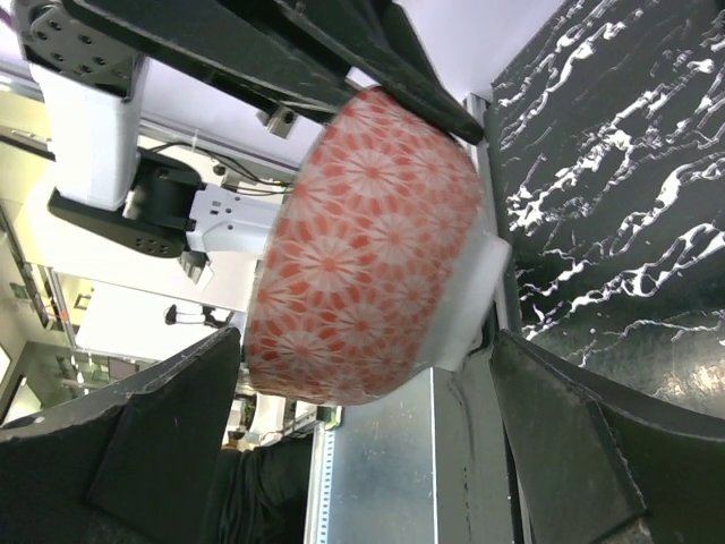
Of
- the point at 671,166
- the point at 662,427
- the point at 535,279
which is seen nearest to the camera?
the point at 662,427

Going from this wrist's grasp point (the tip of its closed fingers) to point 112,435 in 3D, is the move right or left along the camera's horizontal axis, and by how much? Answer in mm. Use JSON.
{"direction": "left", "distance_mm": 42}

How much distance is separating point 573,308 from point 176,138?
2.247 ft

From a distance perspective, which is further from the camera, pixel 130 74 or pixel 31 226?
pixel 31 226

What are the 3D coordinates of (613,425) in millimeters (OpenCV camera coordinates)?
(40, 24, 71)

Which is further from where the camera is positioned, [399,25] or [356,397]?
[399,25]

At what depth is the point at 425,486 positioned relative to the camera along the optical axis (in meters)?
0.542

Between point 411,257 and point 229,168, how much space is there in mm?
774

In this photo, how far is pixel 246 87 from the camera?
0.158m

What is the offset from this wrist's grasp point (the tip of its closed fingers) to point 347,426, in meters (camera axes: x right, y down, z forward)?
(-0.034, 0.249, 0.644)

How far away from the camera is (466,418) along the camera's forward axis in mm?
505

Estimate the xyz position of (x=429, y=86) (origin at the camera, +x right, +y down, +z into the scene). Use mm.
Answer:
(18, -55, 129)

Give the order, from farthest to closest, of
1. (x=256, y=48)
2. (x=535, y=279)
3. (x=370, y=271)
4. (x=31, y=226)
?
1. (x=31, y=226)
2. (x=535, y=279)
3. (x=256, y=48)
4. (x=370, y=271)

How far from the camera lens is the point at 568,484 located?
8.7cm

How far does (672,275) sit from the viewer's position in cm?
33.3

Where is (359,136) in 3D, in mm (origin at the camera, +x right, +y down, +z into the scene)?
(-2, -37, 116)

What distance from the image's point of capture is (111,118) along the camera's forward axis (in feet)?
1.015

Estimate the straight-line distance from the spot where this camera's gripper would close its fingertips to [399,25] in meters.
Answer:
0.113

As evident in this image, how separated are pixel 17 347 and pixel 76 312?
69.05 inches

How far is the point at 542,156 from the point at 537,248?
11.1 cm

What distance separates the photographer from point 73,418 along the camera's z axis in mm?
73

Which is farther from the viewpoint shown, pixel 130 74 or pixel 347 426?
pixel 347 426

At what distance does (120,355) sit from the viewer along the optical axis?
296.8 centimetres

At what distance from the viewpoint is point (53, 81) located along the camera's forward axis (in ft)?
0.885

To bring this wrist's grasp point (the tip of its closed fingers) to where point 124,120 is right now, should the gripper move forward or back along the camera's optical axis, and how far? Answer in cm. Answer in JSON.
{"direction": "forward", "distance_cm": 16.7}

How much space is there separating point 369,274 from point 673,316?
1.026 ft

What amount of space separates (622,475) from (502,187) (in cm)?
52.7
